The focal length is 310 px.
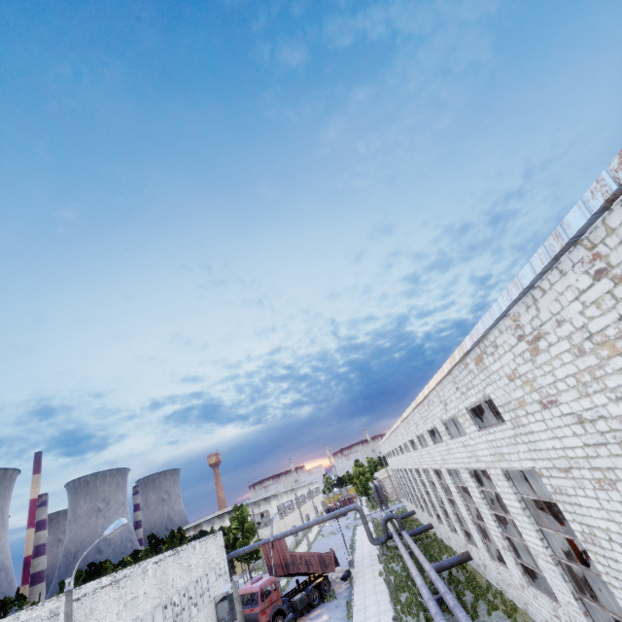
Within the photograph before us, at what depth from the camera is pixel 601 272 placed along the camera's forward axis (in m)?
5.63

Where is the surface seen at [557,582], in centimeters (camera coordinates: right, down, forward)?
(906, 999, 1144)

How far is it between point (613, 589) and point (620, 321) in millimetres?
8397

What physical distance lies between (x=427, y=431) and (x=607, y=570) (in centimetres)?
1340

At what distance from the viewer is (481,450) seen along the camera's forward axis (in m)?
13.8

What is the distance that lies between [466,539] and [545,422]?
19611 mm

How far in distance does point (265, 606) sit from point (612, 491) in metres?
27.3

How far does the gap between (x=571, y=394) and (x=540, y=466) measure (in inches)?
151

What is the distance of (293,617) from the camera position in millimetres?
26844

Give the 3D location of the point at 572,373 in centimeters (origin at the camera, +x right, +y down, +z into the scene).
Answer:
(600, 144, 713)

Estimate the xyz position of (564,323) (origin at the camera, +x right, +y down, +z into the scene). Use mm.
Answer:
(5574, 267, 6848)

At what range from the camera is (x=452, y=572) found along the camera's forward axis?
23.5 meters

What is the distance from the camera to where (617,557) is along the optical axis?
7895 millimetres

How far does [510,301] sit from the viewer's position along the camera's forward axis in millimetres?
7852

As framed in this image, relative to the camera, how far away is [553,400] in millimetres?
8094

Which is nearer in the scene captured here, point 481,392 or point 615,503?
point 615,503

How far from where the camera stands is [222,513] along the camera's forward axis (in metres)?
58.2

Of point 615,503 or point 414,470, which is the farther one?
point 414,470

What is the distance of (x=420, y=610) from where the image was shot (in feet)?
64.8

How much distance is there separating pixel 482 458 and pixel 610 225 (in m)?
12.2

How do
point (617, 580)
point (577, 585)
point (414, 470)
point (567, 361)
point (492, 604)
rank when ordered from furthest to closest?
point (414, 470) > point (492, 604) > point (577, 585) > point (617, 580) > point (567, 361)

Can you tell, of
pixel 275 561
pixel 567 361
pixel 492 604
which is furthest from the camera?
pixel 275 561
